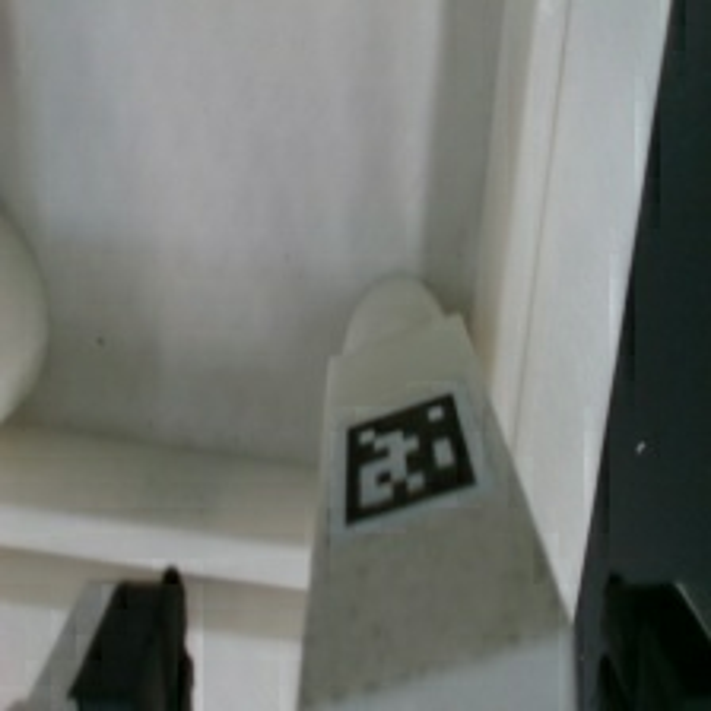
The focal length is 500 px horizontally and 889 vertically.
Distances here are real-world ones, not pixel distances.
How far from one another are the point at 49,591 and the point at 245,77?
0.097 metres

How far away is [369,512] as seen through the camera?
0.271ft

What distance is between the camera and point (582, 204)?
0.375 feet

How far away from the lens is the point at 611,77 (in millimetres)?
109

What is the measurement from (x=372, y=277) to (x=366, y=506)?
6.8 centimetres

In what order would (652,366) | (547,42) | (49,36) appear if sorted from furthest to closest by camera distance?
(652,366), (49,36), (547,42)

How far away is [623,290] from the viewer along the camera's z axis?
11.8 centimetres

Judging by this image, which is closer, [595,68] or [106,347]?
[595,68]

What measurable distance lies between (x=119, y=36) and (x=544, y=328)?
0.117 meters

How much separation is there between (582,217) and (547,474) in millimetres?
37

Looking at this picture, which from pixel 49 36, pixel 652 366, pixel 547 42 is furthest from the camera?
pixel 652 366

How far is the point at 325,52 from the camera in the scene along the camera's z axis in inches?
5.28

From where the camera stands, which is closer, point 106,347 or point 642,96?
point 642,96

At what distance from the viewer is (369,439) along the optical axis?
96 mm

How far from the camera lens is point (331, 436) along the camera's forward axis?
0.100 metres

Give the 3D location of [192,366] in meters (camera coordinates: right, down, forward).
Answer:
(-0.051, 0.003, 0.151)

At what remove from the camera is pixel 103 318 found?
149 mm

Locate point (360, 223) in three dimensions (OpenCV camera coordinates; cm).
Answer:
(0.0, -2.0, 14.3)

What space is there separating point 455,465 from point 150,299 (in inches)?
3.97

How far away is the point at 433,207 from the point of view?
14.2 centimetres

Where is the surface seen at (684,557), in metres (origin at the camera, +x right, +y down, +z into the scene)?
(0.108, 0.039, 0.167)

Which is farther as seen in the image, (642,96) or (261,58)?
(261,58)
